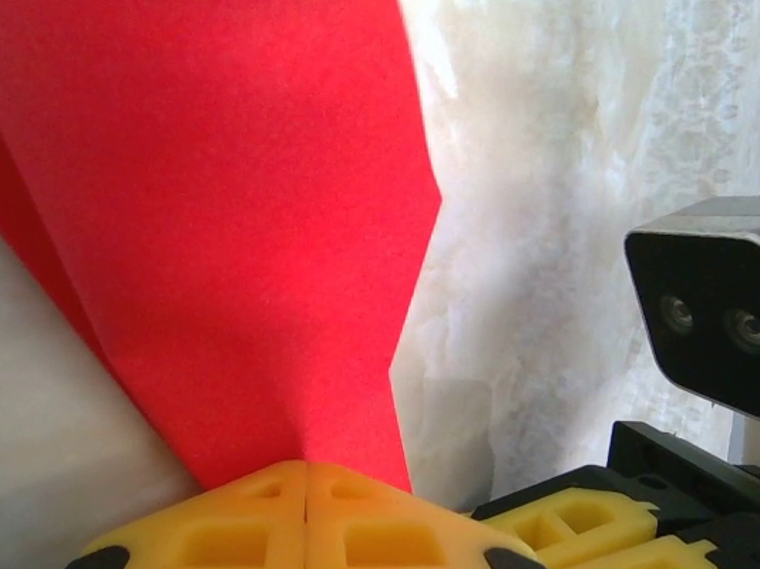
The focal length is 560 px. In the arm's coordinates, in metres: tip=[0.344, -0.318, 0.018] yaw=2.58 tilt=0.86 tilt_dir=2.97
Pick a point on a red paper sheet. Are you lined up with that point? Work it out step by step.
Red paper sheet: pixel (180, 120)
Where the gripper would land, going straight down: (296, 484)
Gap right in the picture ≈ -0.021 m
Gap up in the picture ≈ 0.058 m
Picture right, in the arm's axes = (cos(yaw), sin(yaw)) = (cos(2.58), sin(2.58)) = (-0.846, 0.533)
Picture up, in the arm's axes = (-sin(yaw), cos(yaw)) = (-0.533, -0.846)
Move = gap right × picture right + gap up × picture up = -0.021 × (-0.846, 0.533) + 0.058 × (-0.533, -0.846) = (-0.013, -0.060) m
New position = tip + move = (0.344, -0.318) + (-0.013, -0.060) = (0.331, -0.378) m
Distance to move = √((-0.013)² + (-0.060)²) = 0.061 m
Lined up (within 0.02 m)? 0.061 ≥ 0.02, so no
